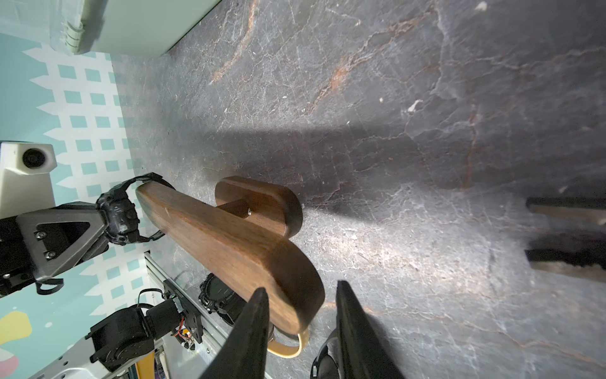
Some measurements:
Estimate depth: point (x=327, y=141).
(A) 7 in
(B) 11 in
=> A
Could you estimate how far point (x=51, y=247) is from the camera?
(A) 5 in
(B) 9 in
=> B
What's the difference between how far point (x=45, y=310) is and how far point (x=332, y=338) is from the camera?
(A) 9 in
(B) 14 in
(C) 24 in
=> B
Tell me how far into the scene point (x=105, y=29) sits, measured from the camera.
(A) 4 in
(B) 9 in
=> B
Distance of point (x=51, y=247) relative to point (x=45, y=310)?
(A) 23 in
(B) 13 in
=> A
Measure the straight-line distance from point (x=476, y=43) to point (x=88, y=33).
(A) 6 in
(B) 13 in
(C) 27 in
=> B
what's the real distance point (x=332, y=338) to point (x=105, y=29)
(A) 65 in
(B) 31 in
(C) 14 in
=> C
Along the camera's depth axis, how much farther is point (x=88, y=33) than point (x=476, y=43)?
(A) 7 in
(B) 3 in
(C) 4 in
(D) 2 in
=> C
